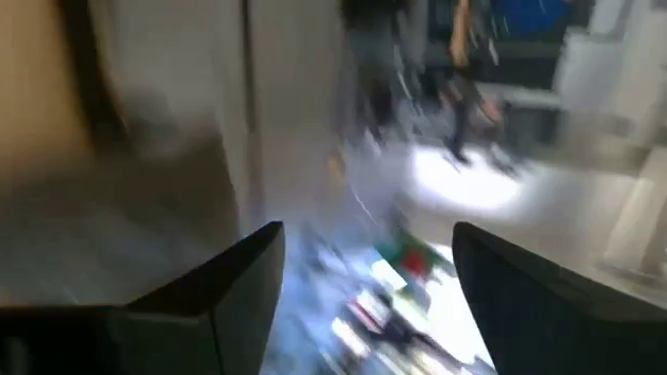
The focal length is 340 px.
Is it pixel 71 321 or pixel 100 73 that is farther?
pixel 100 73

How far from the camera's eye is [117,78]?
30.9 cm

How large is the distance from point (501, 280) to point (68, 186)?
337mm

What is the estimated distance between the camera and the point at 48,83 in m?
0.27

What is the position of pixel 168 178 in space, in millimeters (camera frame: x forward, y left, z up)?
(375, 181, 10)

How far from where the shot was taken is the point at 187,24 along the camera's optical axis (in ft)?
1.19

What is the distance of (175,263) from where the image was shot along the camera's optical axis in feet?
1.32

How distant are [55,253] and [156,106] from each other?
0.528 ft

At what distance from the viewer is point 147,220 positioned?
1.187 ft

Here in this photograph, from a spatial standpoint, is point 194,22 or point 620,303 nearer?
point 620,303

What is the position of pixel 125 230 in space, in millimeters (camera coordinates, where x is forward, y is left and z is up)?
(340, 207, -43)

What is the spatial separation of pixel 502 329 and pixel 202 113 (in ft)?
1.29

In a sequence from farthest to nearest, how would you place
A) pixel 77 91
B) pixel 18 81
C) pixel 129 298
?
pixel 129 298 → pixel 77 91 → pixel 18 81

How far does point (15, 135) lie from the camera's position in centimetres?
25.6

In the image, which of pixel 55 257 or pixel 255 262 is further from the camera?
pixel 55 257

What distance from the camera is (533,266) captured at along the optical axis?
0.248 ft

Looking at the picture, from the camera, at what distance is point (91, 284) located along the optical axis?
31.7cm

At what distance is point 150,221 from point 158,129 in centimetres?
9.8

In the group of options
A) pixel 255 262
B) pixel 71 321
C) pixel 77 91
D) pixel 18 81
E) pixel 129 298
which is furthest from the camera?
pixel 129 298

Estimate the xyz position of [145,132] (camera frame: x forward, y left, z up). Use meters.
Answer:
(0.344, 0.188, 0.055)

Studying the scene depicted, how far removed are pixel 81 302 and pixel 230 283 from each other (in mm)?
328

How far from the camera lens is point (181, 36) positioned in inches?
14.12

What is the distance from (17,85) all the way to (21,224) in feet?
0.34
